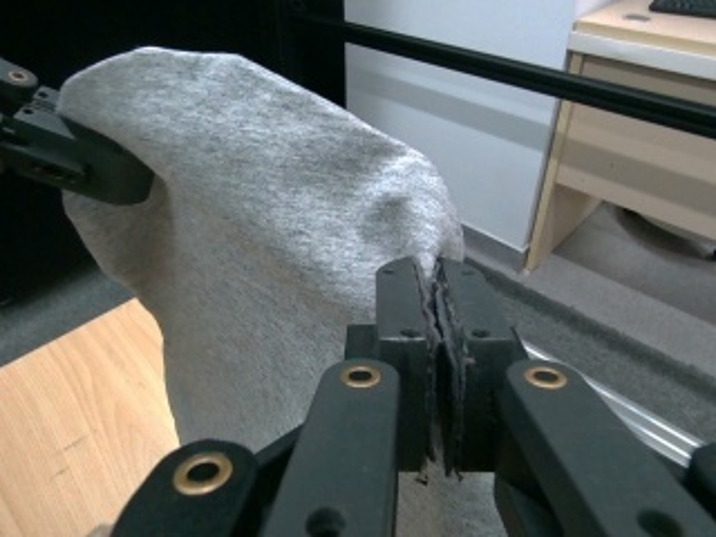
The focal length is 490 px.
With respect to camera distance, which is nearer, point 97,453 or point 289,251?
point 289,251

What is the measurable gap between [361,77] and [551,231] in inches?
31.37

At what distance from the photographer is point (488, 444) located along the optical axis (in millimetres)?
78

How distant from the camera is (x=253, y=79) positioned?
145 mm

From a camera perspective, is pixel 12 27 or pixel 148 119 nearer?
pixel 148 119

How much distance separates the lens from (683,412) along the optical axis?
1090mm

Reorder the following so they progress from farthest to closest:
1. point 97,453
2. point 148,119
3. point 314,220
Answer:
point 97,453, point 148,119, point 314,220

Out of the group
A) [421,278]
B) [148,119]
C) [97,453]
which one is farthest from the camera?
[97,453]

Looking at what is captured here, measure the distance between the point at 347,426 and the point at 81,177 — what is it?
0.161 m

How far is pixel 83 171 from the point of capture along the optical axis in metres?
0.177

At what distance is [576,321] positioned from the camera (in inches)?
52.40

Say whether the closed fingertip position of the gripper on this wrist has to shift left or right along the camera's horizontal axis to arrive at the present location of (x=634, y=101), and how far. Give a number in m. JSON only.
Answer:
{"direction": "right", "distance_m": 0.440}

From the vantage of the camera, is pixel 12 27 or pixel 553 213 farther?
pixel 553 213

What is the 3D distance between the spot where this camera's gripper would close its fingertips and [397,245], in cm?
1.7

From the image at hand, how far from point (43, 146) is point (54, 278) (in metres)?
1.554

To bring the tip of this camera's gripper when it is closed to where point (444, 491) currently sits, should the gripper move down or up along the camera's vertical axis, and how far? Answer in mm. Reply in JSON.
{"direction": "down", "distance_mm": 33}

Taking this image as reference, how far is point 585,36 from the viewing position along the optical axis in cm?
106.1

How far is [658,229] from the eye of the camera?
64.48 inches

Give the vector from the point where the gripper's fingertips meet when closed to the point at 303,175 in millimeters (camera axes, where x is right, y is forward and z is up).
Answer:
(-30, 23, 34)

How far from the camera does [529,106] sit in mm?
1236

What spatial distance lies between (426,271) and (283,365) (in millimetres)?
74

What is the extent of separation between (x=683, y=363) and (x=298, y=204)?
1.389 m

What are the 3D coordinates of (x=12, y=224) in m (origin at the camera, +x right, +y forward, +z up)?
(-0.922, 1.339, 0.117)

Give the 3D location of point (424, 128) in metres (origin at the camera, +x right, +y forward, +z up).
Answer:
(0.211, 1.524, 0.442)

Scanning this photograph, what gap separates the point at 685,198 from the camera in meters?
1.096

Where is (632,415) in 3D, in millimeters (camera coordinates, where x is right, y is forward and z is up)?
(639, 1090, -341)

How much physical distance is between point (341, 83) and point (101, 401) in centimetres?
110.7
